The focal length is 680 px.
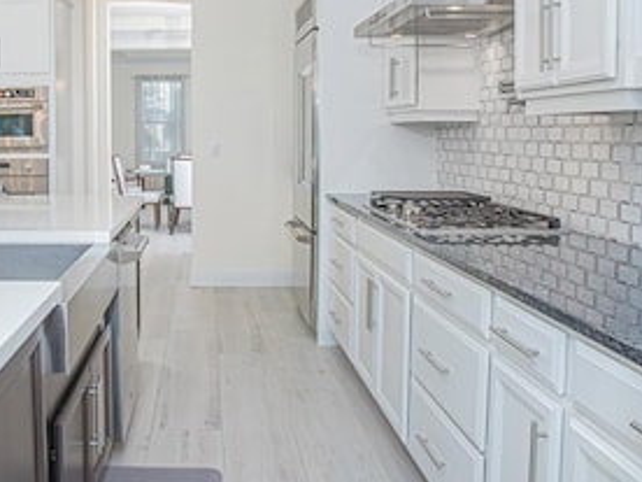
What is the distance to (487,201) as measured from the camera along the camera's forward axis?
338 centimetres

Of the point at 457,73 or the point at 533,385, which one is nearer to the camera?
the point at 533,385

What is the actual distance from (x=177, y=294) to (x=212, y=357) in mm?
1499

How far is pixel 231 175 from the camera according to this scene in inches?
212

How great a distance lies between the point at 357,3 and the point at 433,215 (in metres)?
1.65

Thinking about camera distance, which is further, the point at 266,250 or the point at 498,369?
the point at 266,250

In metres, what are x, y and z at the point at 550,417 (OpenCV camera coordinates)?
(0.45, 0.36, 1.59)

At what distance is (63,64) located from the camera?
15.6ft

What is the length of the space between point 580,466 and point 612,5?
1061 mm

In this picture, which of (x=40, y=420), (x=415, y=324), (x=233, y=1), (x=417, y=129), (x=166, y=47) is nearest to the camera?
(x=40, y=420)

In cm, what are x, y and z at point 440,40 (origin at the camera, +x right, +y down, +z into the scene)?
(55, -98, 341)

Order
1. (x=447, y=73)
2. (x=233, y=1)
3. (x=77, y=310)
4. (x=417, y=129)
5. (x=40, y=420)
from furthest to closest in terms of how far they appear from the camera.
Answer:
1. (x=233, y=1)
2. (x=417, y=129)
3. (x=447, y=73)
4. (x=77, y=310)
5. (x=40, y=420)

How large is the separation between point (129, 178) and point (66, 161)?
5.38 metres

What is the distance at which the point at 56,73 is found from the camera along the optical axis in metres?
4.56

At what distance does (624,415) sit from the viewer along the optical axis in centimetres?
135

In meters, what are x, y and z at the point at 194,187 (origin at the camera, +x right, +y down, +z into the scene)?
(-1.03, -0.43, 5.33)

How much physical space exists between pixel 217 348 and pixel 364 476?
1.53 m

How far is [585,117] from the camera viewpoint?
2.52 metres

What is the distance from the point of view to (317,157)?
3975 millimetres

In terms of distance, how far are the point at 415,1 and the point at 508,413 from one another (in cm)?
155

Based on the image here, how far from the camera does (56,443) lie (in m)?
1.47

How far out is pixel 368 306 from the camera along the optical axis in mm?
3076
